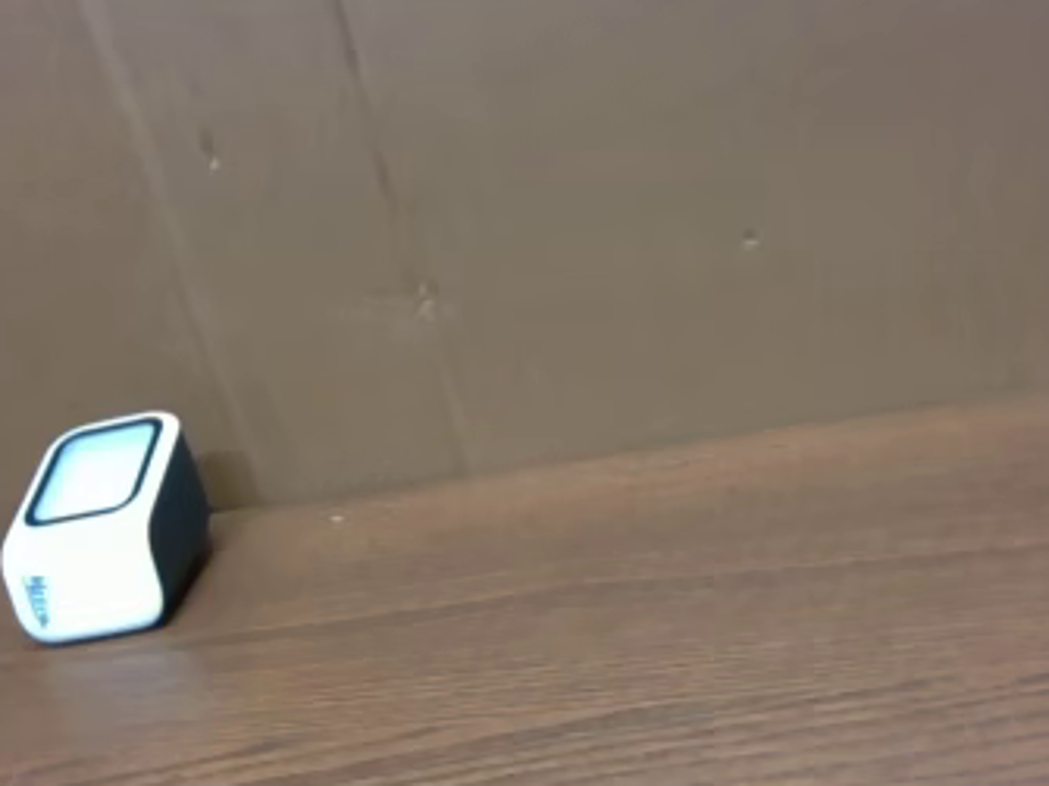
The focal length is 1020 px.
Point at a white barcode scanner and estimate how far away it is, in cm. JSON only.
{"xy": [108, 540], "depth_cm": 54.9}
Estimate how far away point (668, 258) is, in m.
0.578
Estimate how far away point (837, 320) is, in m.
0.579
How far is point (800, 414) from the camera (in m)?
0.608
